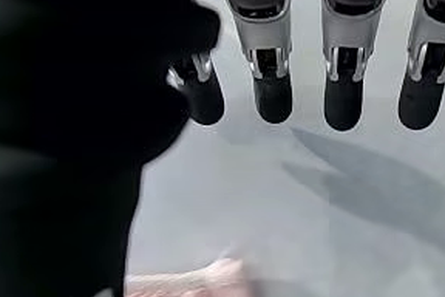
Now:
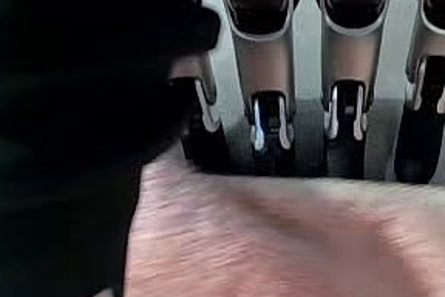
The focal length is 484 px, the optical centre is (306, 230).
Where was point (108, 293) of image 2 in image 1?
on the gripper
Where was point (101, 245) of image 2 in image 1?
on the gripper
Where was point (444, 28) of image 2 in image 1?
on the gripper
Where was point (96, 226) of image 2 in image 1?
on the gripper
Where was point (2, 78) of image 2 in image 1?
on the gripper
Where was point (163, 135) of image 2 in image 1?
on the gripper
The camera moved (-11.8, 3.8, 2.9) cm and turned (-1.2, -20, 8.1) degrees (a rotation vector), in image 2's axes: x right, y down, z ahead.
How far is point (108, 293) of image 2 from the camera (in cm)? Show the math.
Same point in image 1: it moves with the camera, so can't triangulate
Estimated depth ≈ 6.8 cm
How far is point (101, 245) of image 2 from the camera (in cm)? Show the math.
Same point in image 1: it moves with the camera, so can't triangulate
Estimated depth ≈ 6.2 cm
